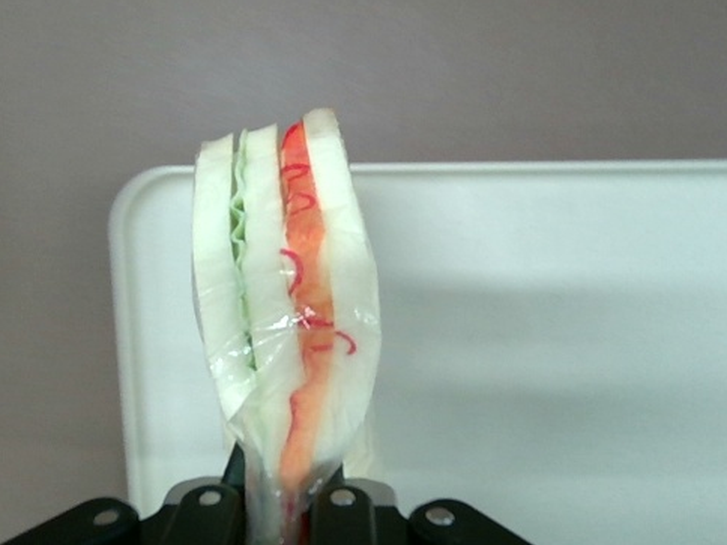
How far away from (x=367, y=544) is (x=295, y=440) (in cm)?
3.3

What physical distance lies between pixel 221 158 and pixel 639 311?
0.770 feet

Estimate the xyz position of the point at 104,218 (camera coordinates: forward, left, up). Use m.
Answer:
(0.304, 0.139, 0.029)

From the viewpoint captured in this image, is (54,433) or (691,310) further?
(54,433)

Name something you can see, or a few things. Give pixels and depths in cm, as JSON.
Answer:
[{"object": "sandwich", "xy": [289, 334], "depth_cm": 13.7}, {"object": "tray", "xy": [574, 347], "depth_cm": 30.6}]

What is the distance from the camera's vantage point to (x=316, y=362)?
137 millimetres

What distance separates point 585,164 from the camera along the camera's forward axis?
28.9 cm

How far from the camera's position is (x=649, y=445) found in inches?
12.33

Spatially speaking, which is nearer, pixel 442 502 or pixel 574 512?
pixel 442 502

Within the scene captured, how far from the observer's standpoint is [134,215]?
30.0 centimetres

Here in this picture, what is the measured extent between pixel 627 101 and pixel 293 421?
244 millimetres

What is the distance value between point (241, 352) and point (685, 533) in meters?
0.298

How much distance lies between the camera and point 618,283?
301 millimetres

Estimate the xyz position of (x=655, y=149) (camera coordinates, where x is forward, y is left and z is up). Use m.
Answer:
(0.292, -0.144, 0.061)

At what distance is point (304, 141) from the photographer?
15.9 centimetres

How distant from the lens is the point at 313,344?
138 millimetres

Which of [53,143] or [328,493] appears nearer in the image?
[328,493]

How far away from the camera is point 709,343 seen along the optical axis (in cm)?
30.4
